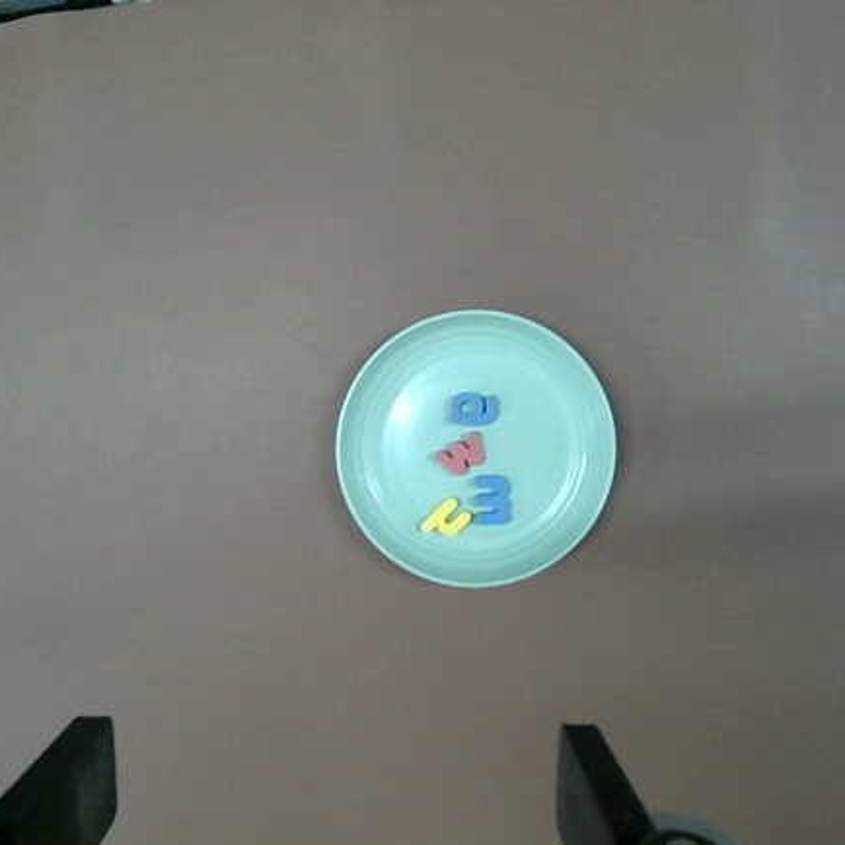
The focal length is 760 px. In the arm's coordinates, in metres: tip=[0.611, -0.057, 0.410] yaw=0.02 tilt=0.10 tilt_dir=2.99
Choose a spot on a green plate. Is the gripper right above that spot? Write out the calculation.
Green plate: at (390, 507)
Where the gripper would land: (428, 519)
Gap right in the image: about -0.028 m
Gap up in the image: about 0.010 m
Image right, in the arm's axes = (cos(yaw), sin(yaw)) = (cos(0.02), sin(0.02)) = (1.000, 0.020)
Image up, in the arm's axes = (-sin(yaw), cos(yaw)) = (-0.020, 1.000)
Move = gap right * image right + gap up * image up = -0.028 * (1.000, 0.020) + 0.010 * (-0.020, 1.000) = (-0.028, 0.009) m
Target = tip + move = (0.611, -0.057) + (-0.028, 0.009) = (0.583, -0.048) m
Distance to move = sqrt((-0.028)^2 + 0.009^2) = 0.029 m
Lined up (within 0.02 m)? 0.029 >= 0.02, so no
